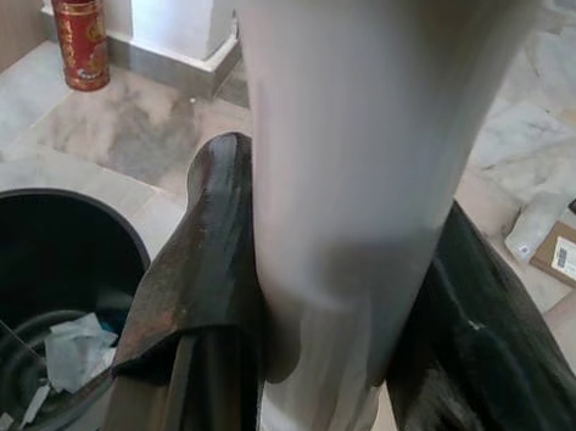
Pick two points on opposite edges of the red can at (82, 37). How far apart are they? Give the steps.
Actual span ≈ 9.4 cm
Endpoints: (59, 40), (105, 35)
Span in pixels = √((105 − 59)² + (40 − 35)²) = 46 px
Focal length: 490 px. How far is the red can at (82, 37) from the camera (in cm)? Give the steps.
Distance = focal length × actual span ÷ span in pixels = 490 × 9.4 ÷ 46 = 100.1 cm
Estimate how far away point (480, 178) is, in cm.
119.7
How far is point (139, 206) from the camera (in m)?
0.944
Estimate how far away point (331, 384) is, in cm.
7.0
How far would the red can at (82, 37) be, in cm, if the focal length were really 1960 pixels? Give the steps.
Distance = focal length × actual span ÷ span in pixels = 1960 × 9.4 ÷ 46 = 400.5 cm
